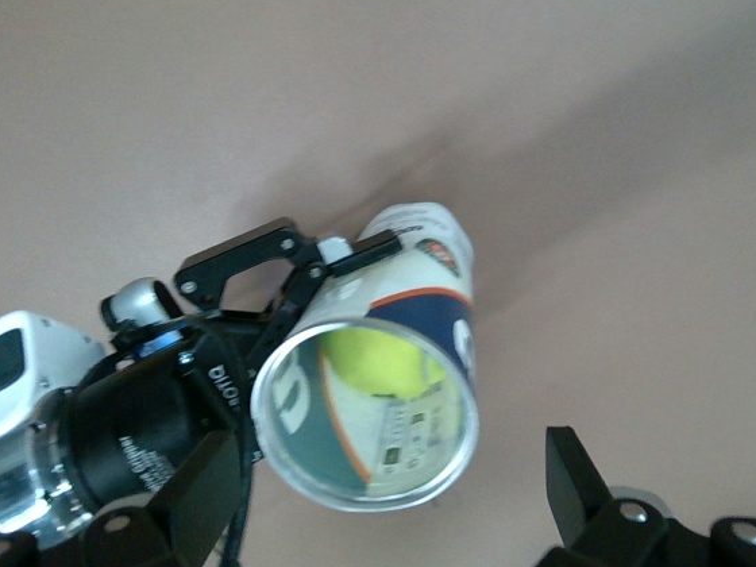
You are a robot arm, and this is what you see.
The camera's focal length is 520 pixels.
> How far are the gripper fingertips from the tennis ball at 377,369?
roughly 9.4 centimetres
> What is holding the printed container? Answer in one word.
Gripper
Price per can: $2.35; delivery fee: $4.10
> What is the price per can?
The price per can is $2.35.
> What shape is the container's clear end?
Round
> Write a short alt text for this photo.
Robot gripper holding a tube with a yellow-green ball inside
